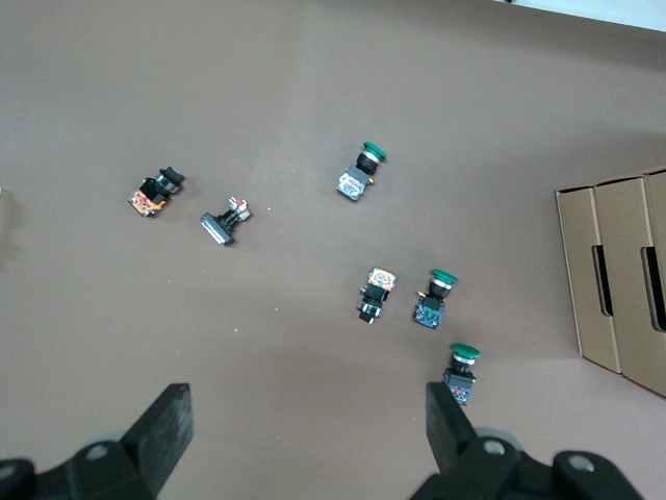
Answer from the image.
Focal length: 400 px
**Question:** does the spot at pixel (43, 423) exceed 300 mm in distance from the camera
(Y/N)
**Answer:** Y

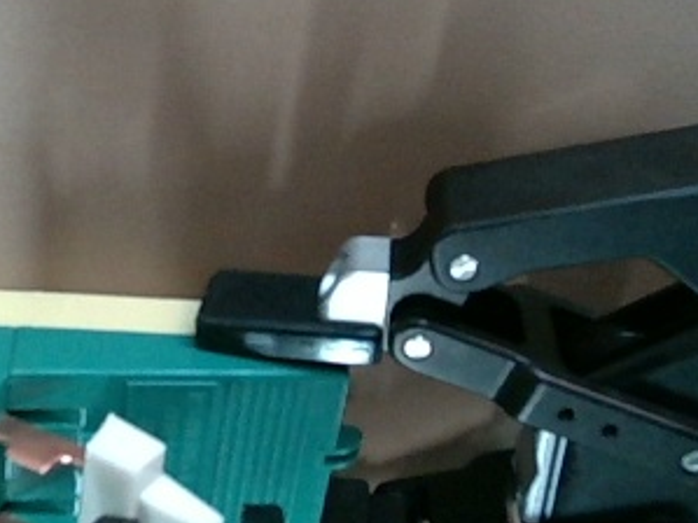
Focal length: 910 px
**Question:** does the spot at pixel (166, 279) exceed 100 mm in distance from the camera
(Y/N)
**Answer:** Y

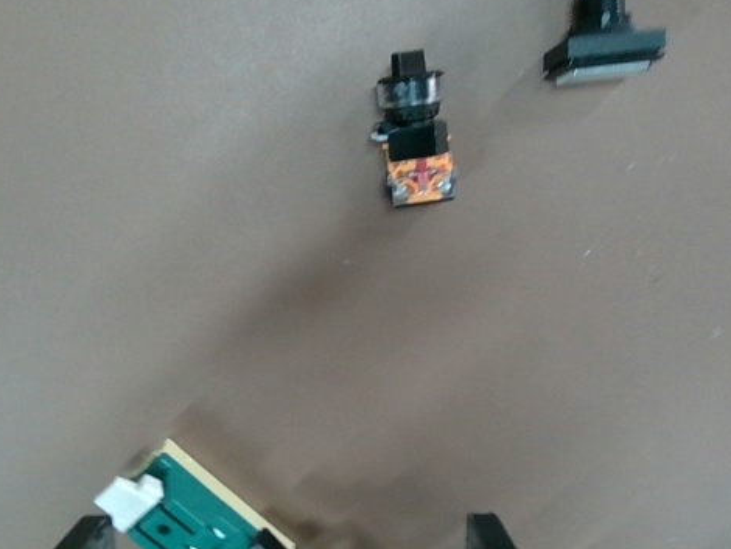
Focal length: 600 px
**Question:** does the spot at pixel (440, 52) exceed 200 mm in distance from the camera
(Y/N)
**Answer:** Y

